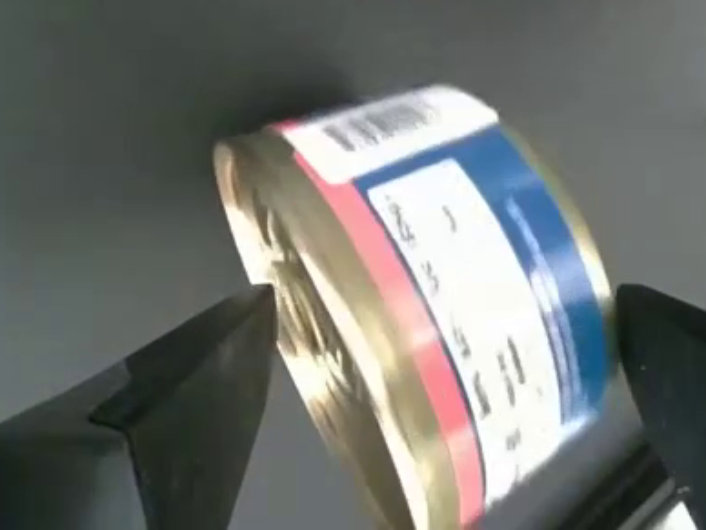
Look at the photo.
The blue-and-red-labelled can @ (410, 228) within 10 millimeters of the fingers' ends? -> no
